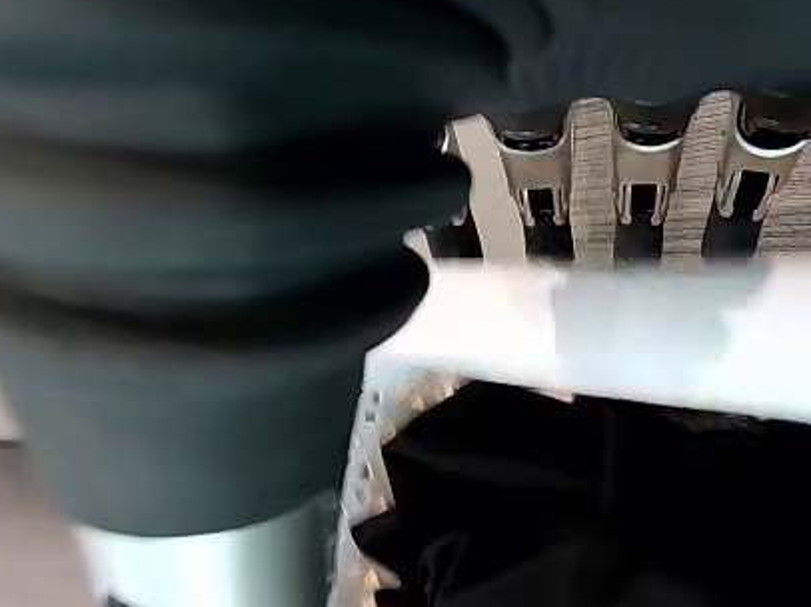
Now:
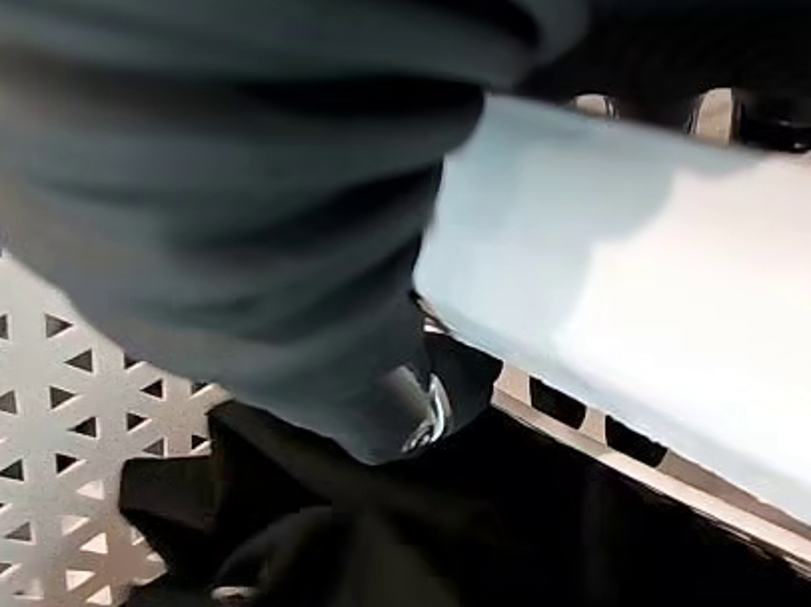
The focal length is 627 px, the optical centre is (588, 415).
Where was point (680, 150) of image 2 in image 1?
moved
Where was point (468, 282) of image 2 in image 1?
moved
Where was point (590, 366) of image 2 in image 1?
moved
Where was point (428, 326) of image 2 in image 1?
moved
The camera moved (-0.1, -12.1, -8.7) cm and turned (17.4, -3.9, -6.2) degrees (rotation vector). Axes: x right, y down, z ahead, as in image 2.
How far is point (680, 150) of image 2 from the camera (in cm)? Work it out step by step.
Match in image 1: it moved, so can't triangulate
Depth by eye ~ 6.5 cm
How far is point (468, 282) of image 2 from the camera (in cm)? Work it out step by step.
Match in image 1: it moved, so can't triangulate
Depth by eye ~ 7.2 cm
